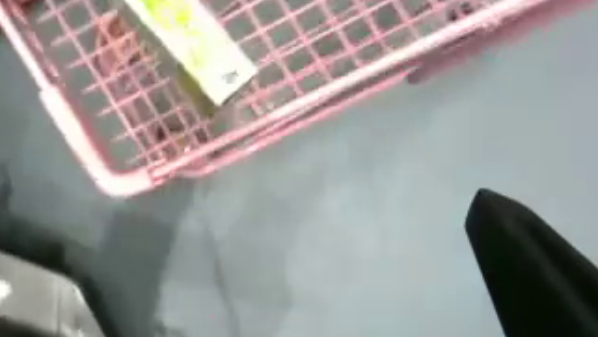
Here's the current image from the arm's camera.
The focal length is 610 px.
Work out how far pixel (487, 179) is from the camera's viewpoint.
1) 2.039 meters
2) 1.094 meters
2) 1.094 meters
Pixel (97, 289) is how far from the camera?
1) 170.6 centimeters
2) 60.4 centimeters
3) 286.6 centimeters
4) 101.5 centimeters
4) 101.5 centimeters
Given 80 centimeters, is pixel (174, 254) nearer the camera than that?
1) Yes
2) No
2) No
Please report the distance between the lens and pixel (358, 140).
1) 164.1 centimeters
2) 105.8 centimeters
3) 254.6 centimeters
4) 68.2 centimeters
2) 105.8 centimeters
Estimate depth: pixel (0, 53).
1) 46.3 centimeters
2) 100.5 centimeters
2) 100.5 centimeters
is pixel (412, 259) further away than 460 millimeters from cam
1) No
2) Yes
2) Yes
